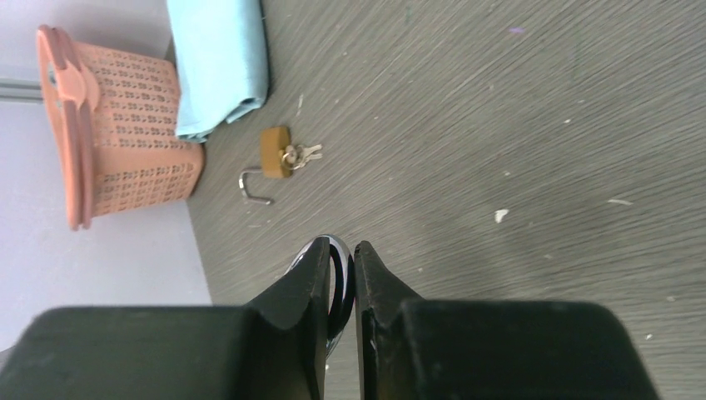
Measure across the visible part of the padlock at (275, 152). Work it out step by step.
Actual span ≈ 5.5 cm
Edges: (275, 128), (276, 178)
Span in the image = √((276 - 275)² + (178 - 128)²) = 50 px
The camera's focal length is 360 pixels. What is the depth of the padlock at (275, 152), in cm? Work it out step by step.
Distance from the camera = focal length × actual span / span in the image = 360 × 5.5 / 50 = 39.6 cm
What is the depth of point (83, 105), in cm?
48.1
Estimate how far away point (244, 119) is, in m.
0.479
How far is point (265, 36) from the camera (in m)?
0.415
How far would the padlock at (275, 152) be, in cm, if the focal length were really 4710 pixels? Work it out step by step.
Distance from the camera = focal length × actual span / span in the image = 4710 × 5.5 / 50 = 518.1 cm
